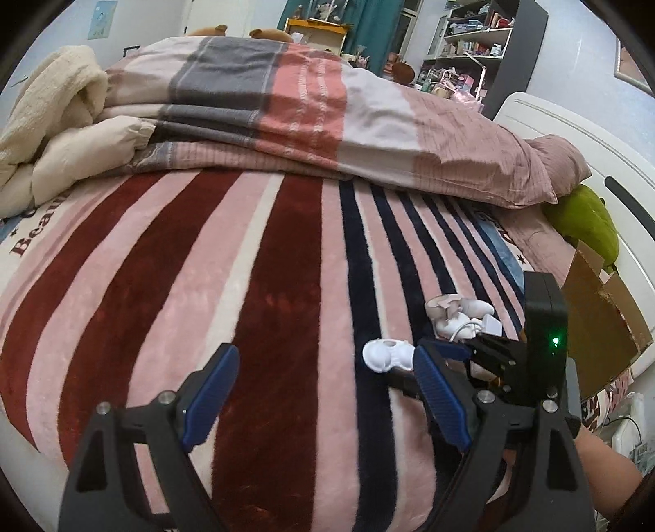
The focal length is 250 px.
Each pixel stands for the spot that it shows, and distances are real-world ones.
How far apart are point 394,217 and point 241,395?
38.0 centimetres

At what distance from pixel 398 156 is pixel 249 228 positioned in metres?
0.331

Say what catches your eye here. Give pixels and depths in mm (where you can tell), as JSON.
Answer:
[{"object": "cream blanket", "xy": [53, 123]}, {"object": "folded striped duvet", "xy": [307, 107], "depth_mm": 392}, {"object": "open cardboard box", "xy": [598, 323]}, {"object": "green plush", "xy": [586, 221]}, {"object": "white headboard", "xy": [592, 142]}]

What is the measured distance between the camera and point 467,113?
48.7 centimetres

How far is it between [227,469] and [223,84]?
0.554 m

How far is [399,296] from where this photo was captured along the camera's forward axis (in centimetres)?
28.8

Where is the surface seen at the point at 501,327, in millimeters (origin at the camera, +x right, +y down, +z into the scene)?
(222, 64, 259)

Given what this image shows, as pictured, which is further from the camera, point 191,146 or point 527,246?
point 527,246

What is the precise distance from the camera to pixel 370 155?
17.31 inches

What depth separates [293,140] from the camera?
1.326 feet

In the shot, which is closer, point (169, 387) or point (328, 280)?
point (169, 387)

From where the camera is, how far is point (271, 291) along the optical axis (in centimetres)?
24.3

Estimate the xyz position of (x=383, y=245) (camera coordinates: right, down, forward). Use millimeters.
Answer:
(82, -45, 355)

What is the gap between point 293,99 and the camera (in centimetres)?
37.9

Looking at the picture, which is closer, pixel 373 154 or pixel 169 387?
pixel 169 387

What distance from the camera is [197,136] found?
0.360 m

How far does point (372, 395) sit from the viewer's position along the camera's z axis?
0.193 meters

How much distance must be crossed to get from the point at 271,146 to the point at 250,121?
0.200 feet
